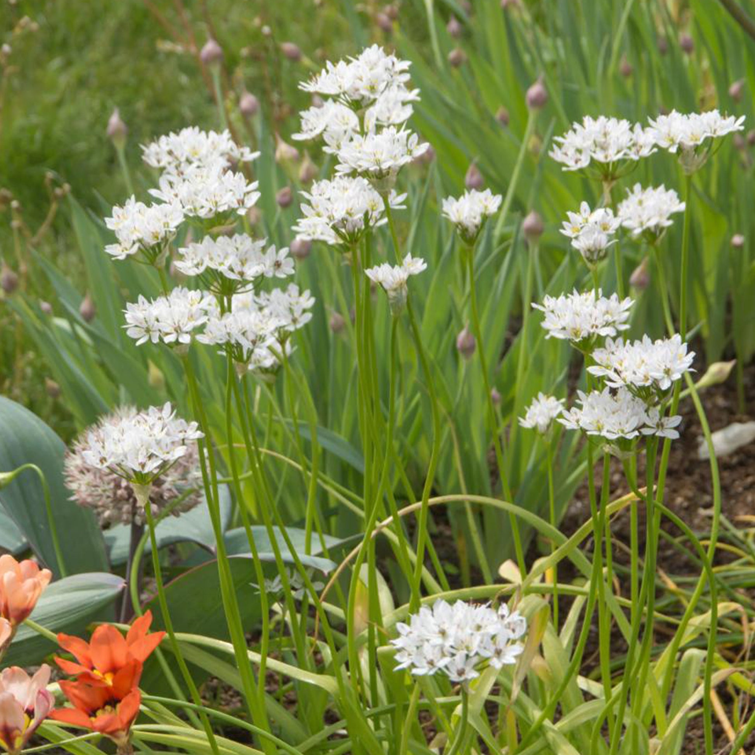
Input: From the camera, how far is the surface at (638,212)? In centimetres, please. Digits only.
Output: 89.4
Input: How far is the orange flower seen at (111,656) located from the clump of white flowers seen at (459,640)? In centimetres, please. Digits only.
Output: 17.0
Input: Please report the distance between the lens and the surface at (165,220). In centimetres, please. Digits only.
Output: 80.6
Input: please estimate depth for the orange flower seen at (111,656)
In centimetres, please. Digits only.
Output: 78.5
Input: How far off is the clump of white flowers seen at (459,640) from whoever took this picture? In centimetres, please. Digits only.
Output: 69.5
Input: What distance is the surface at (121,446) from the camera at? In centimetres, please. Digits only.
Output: 76.6
